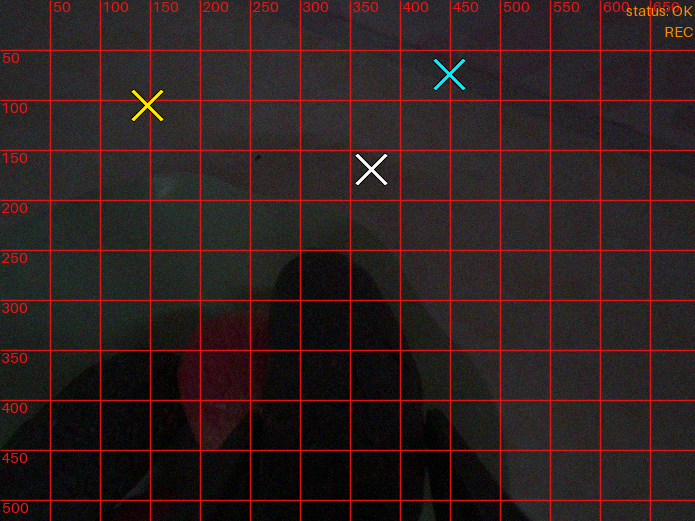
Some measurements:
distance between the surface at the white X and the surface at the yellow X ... 14 centimetres
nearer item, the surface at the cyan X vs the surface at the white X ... the surface at the white X
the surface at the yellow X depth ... 18 centimetres
